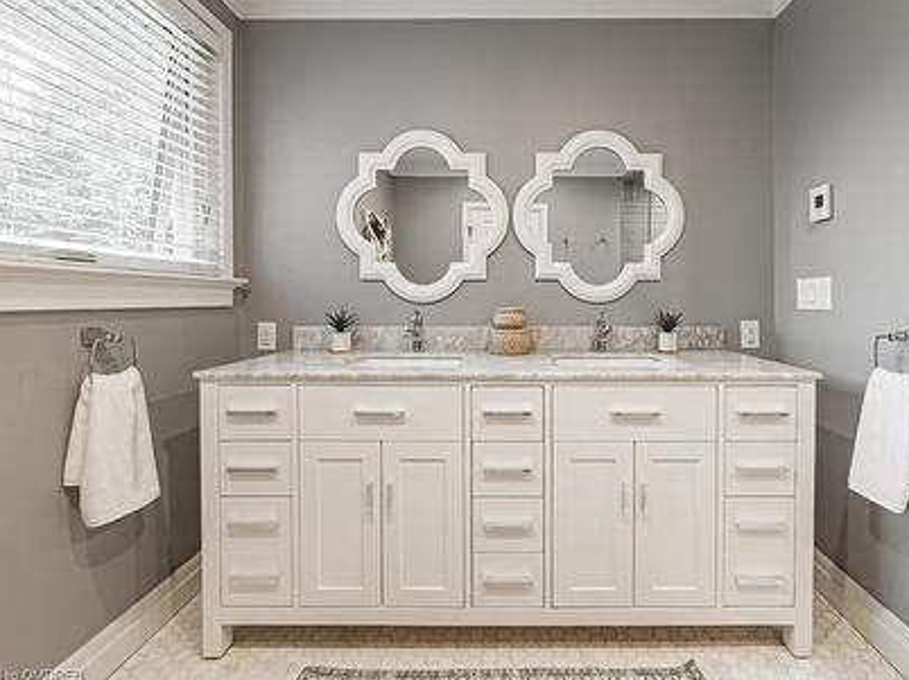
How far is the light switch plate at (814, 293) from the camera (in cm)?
244.9
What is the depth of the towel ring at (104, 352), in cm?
182.8
